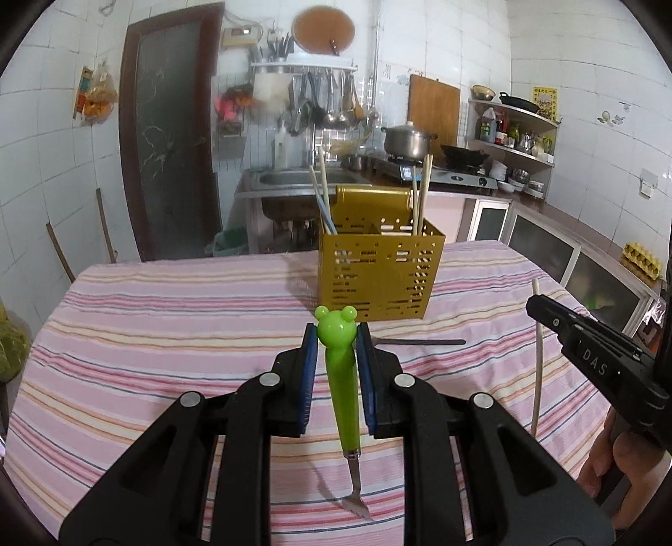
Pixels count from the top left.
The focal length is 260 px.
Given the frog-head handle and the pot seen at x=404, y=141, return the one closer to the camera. frog-head handle
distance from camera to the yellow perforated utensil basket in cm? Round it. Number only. 31
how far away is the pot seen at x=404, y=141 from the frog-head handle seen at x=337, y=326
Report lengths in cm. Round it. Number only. 130
